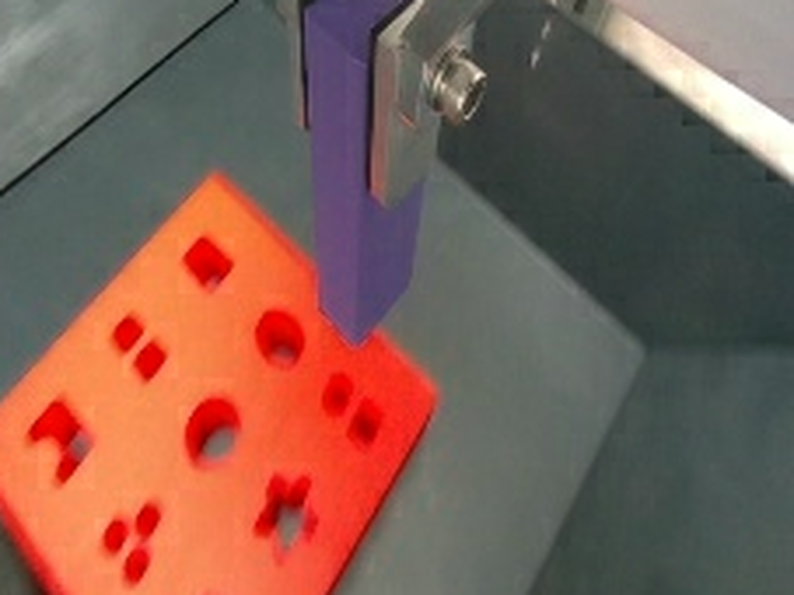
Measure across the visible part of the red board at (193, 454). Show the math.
True size ≈ 23.0 cm
Endpoints: (63, 333), (332, 583)
Size in pixels = sqrt((332 - 63)^2 + (583 - 333)^2) = 367 px
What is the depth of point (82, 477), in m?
0.35
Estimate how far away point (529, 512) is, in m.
0.40
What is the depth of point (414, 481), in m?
0.41
